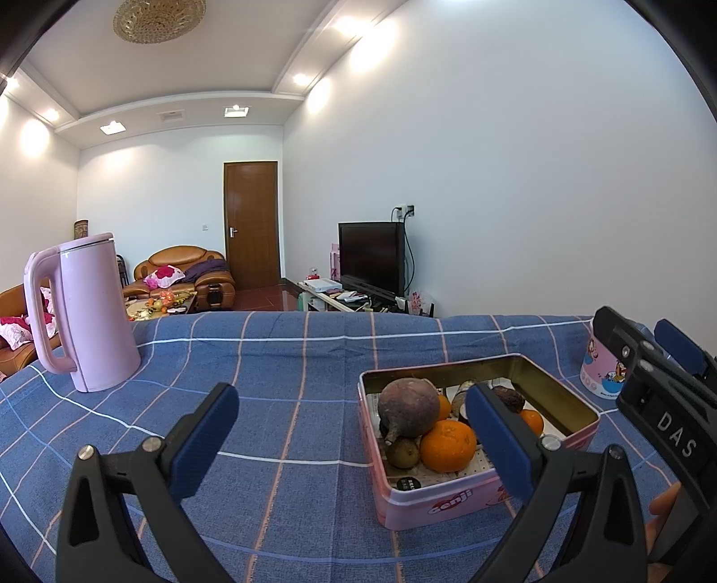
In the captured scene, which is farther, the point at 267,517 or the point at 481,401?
the point at 267,517

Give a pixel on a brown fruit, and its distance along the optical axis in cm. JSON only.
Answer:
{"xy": [408, 406], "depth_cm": 18.6}

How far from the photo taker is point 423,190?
1.491 metres

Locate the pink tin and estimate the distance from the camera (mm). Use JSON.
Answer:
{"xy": [453, 500], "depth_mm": 132}

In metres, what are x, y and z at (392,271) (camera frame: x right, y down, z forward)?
(0.253, -0.213, 1.642)

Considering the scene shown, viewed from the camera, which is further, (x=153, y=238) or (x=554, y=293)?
(x=153, y=238)

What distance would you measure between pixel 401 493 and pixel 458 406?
13.2 cm

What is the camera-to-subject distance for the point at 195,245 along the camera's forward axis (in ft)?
11.924

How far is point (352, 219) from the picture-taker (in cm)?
228.4

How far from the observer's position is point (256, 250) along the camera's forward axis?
13.620 ft

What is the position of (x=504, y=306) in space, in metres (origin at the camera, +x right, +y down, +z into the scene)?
(0.718, 0.001, 1.136)

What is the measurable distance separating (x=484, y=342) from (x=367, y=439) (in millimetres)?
218

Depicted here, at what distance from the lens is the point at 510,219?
1.034 meters

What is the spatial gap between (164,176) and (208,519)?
15.062 ft

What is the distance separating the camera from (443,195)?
1.362m

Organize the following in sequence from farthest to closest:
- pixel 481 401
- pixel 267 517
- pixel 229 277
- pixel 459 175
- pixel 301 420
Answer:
pixel 229 277 > pixel 459 175 > pixel 301 420 > pixel 267 517 > pixel 481 401

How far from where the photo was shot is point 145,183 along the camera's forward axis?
9.854 ft

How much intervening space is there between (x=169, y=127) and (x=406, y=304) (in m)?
4.397

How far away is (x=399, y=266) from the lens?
158.4cm
